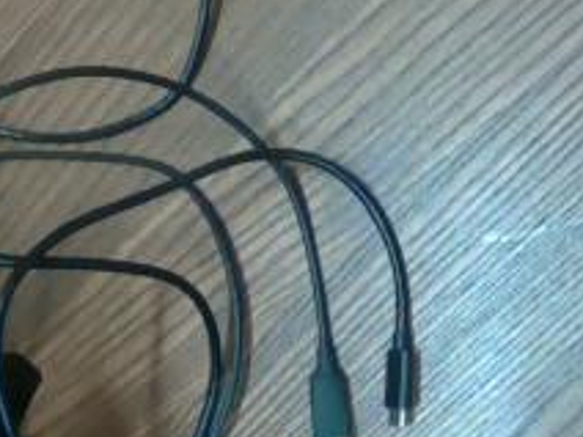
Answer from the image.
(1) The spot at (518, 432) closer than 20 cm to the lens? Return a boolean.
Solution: False
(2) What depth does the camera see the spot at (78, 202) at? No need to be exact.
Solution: 41 cm
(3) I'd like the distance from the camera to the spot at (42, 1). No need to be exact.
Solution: 43 cm
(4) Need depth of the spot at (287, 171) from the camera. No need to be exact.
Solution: 37 cm
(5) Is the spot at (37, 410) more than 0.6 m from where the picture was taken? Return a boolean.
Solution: False
